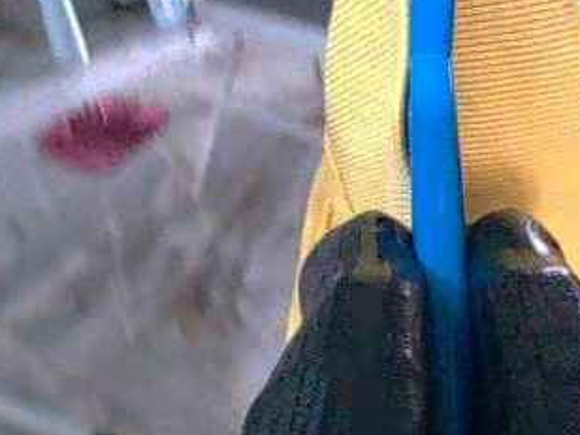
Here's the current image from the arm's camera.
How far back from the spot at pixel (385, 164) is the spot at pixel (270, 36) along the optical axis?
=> By about 101 centimeters.
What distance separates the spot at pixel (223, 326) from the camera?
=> I'd say 114 centimeters.
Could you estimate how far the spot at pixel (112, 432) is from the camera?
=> 101 centimeters.
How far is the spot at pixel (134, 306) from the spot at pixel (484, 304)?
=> Around 114 centimeters, point to point.
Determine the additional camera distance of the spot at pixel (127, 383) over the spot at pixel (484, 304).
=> Estimated 100 centimeters.
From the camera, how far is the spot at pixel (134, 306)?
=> About 118 centimeters from the camera.
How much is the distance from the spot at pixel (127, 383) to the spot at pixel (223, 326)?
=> It comes to 16 centimeters.
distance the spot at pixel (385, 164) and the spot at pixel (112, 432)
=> Close to 98 centimeters.
